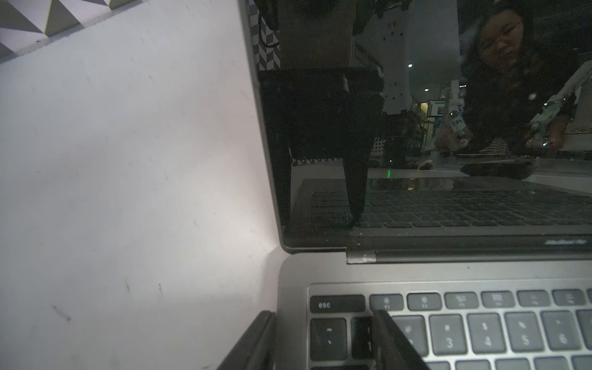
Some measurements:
For alignment with the laptop @ (448, 276), how much vertical motion in the tool frame does the gripper need?
Answer:
Up 1 millimeter
The laptop @ (448, 276) - right of the hand or not?
A) Yes
B) No
Answer:
A
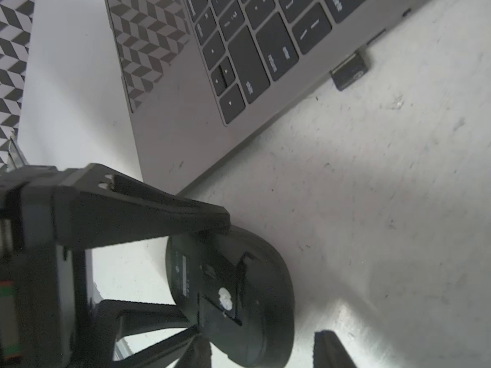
For alignment with the wireless mouse receiver, how much vertical motion in the tool frame does the gripper need?
A) up 77 millimeters
B) down 77 millimeters
Answer:
A
The wireless mouse receiver - right of the hand or not?
A) No
B) Yes
Answer:
B
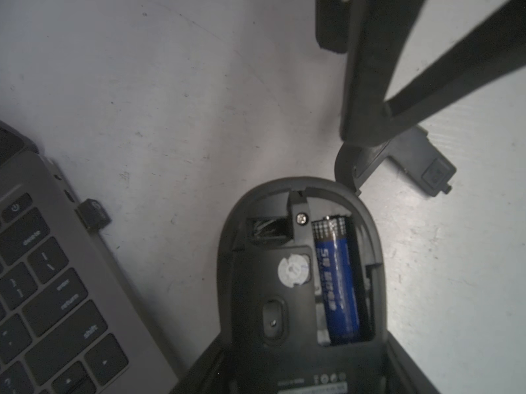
For alignment with the wireless mouse receiver @ (93, 213), how much vertical motion in the tool frame does the gripper need?
A) down 31 millimeters
B) up 31 millimeters
Answer:
B
The wireless mouse receiver @ (93, 213) - right of the hand or not?
A) No
B) Yes
Answer:
A
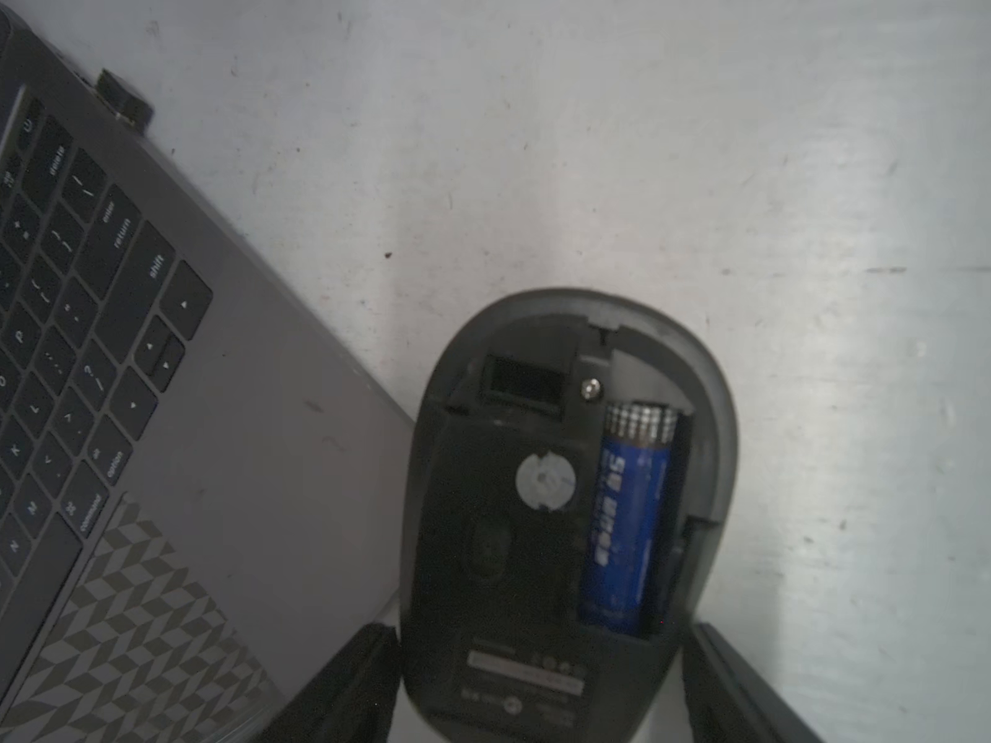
For alignment with the mouse @ (504, 547), how much vertical motion in the tool frame does the gripper need?
A) down 24 millimeters
B) up 24 millimeters
Answer:
B
